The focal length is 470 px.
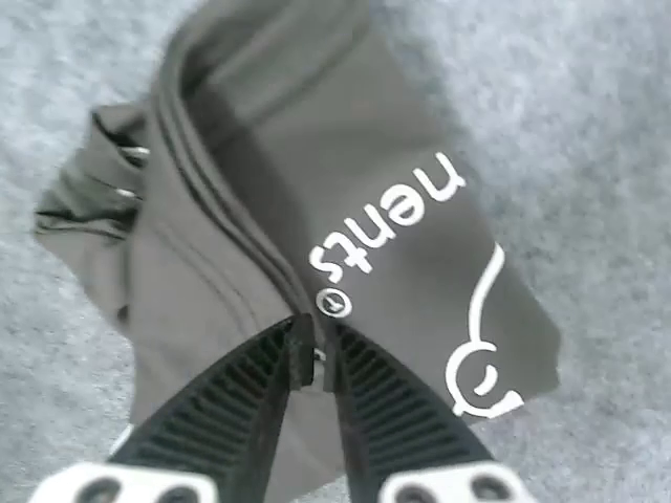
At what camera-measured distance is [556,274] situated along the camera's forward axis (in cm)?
19.1

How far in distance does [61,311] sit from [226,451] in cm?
14.6

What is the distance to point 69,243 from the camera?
0.168m

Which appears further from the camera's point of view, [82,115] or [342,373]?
[82,115]

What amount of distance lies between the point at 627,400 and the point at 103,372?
9.16 inches

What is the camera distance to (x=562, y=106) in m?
0.166

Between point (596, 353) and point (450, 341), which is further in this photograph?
point (596, 353)

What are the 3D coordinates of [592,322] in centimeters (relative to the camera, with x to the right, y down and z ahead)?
(10.4, 2.9, 19.9)

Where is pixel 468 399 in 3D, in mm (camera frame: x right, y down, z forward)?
(45, 54, 172)

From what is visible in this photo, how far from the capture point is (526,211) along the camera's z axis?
181 mm

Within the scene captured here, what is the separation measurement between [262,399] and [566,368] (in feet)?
0.521

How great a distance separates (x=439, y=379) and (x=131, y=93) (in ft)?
0.481

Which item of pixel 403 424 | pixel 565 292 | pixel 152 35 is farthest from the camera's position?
pixel 565 292

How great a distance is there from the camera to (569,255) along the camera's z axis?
0.188 meters

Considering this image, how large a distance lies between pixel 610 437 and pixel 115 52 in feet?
0.852

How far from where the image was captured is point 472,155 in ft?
0.566

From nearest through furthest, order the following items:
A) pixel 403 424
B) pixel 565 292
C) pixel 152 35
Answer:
1. pixel 403 424
2. pixel 152 35
3. pixel 565 292

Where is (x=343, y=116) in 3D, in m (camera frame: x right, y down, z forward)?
(-0.001, -0.045, 0.156)

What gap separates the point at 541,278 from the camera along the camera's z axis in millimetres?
191

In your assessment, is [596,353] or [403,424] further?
[596,353]

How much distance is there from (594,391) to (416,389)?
0.150 metres

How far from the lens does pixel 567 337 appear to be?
202 mm

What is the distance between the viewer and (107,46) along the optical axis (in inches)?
6.14
